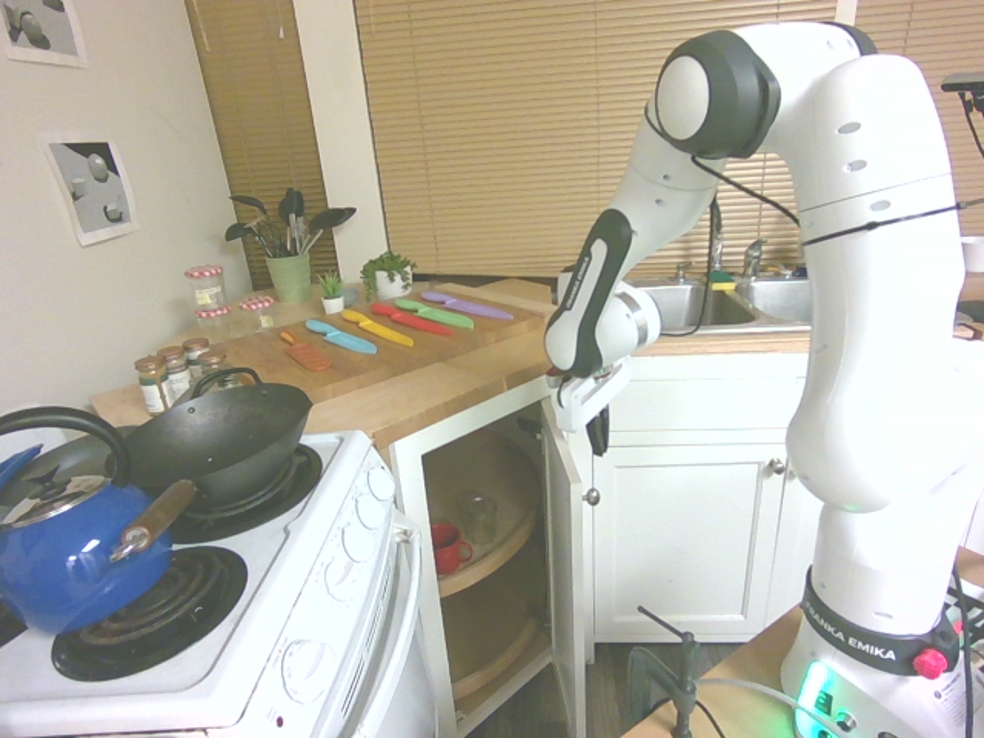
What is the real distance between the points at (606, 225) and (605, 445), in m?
0.468
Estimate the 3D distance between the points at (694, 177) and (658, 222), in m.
0.063
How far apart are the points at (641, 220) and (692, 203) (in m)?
0.059
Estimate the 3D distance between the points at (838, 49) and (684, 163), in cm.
16.8
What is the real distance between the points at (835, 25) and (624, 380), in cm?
62.8
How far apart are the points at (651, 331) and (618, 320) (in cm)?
6.2
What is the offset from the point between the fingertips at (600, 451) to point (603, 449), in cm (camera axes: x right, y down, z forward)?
0.3, -0.5, -1.5
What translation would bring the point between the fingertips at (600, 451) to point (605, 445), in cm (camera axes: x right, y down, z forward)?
0.6, -1.3, -1.3
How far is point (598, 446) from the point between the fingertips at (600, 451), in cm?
2.1
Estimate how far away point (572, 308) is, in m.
0.812
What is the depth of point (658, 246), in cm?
74.0
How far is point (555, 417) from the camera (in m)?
0.984
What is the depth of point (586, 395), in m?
0.997
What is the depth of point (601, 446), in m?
1.072
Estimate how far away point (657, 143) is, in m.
0.664
